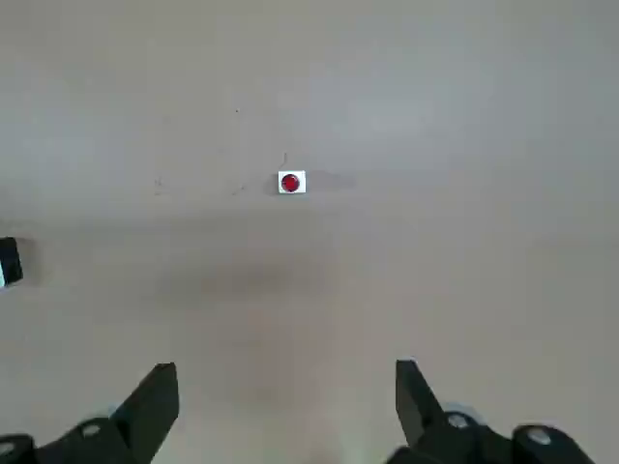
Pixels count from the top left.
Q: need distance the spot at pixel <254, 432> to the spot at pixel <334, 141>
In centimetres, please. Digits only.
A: 50.9
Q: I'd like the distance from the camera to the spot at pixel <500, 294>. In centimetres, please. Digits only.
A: 59.3
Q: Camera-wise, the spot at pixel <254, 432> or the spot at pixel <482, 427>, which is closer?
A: spot at pixel <482, 427>
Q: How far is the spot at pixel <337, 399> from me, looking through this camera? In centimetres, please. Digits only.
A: 63.4
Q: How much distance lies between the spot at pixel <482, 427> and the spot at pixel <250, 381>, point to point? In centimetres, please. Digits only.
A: 58.9
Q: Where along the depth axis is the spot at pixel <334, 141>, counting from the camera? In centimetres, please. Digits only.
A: 55.5
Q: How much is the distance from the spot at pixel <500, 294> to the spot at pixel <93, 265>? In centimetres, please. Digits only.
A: 65.3
